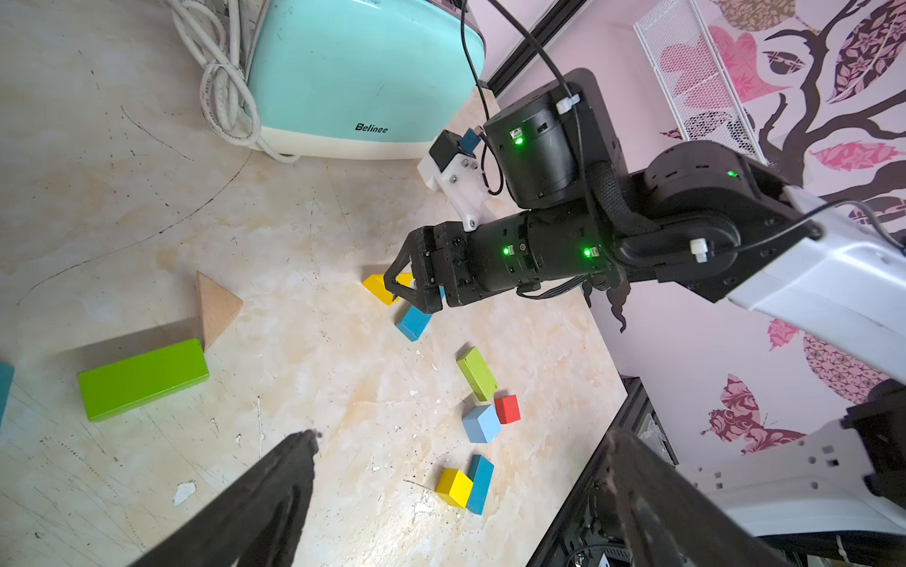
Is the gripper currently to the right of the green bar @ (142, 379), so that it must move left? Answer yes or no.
Yes.
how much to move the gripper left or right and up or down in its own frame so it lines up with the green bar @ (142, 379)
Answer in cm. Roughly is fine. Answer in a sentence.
The in-plane displacement from the gripper axis to the green bar @ (142, 379) amounts to 21 centimetres left and 7 centimetres down.
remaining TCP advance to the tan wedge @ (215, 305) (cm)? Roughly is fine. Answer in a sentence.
The along-axis distance from the fingertips to the tan wedge @ (215, 305) works out to 15 centimetres.
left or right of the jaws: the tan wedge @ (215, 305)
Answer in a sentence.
The tan wedge @ (215, 305) is positioned to the gripper's left.
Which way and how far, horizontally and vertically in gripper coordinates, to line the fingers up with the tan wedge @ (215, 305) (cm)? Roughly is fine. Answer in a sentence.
Aligning the claw with the tan wedge @ (215, 305) in the gripper's frame takes 19 centimetres left and 5 centimetres down.
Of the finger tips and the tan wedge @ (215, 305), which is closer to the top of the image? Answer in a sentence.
The tan wedge @ (215, 305) is nearer the top of the image than the finger tips.
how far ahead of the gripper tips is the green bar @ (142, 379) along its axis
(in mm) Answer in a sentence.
Depth-wise, along the approach, the green bar @ (142, 379) lies in front of the fingers by 94 millimetres.
